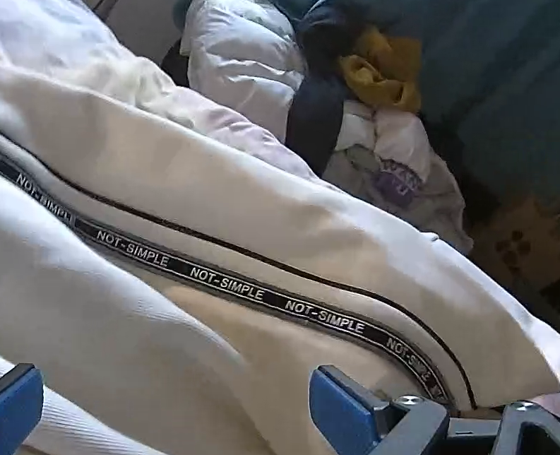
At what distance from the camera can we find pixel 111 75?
39.1cm

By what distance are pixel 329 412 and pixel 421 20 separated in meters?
1.50

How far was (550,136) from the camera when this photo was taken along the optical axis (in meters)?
1.75

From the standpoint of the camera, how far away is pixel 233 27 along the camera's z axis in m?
1.02

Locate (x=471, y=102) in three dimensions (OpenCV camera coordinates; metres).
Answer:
(0.641, -0.407, 1.638)

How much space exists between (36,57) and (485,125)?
5.352 feet

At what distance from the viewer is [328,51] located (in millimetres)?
1167

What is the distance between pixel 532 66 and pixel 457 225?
710mm

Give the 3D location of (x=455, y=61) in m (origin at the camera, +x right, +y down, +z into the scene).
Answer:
(0.563, -0.513, 1.545)

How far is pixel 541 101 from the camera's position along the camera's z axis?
1658mm

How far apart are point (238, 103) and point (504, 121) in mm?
1140

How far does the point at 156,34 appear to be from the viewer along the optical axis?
1341 millimetres

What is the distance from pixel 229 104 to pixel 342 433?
878mm

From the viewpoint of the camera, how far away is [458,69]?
1.56m

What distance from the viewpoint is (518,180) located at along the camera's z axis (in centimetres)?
185.3

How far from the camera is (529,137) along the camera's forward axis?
174.3 cm

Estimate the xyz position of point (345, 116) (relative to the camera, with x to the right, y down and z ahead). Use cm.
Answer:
(14.4, -23.3, 110.8)
